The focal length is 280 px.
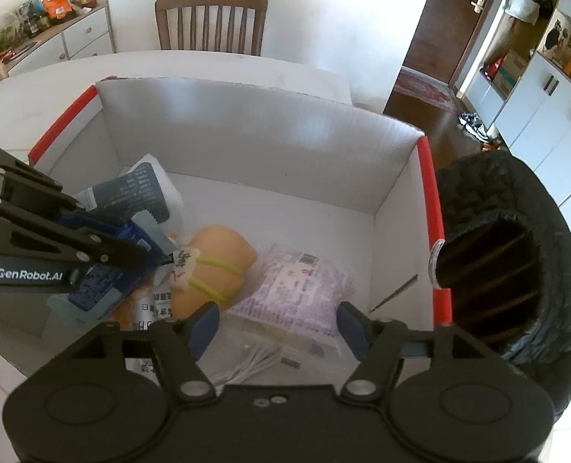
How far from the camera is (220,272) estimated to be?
0.174 metres

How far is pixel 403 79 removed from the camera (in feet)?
7.022

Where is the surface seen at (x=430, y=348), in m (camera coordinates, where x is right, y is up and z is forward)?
(0.046, -0.036, 0.075)

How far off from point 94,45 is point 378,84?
125.8 centimetres

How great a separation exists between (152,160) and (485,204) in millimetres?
490

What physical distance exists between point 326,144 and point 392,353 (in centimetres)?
17.5

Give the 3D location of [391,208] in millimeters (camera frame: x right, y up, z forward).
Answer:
(87, 20, 220)

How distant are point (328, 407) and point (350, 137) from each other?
19.1 cm

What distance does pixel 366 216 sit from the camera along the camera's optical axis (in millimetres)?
267

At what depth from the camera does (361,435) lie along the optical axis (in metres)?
0.041

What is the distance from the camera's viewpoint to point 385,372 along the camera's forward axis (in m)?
0.060

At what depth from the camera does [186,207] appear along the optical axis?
0.249 meters

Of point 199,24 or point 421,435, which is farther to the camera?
point 199,24

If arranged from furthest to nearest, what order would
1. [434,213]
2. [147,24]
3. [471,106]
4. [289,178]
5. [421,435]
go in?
[471,106] → [147,24] → [289,178] → [434,213] → [421,435]

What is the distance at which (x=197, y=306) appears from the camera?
0.167m

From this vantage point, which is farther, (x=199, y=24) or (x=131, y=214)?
(x=199, y=24)

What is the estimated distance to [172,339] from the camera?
0.077 m

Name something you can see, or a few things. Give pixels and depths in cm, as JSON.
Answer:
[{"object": "dark grey packet", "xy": [138, 191], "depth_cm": 18.3}, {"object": "white cardboard box", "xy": [247, 134], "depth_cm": 21.6}, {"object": "black-lined waste bin", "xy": [512, 271], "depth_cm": 38.8}, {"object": "purple snack packet", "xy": [296, 285], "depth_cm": 16.9}, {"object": "orange plush toy", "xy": [217, 263], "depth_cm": 17.5}, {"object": "blue packet", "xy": [97, 289], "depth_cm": 15.7}]
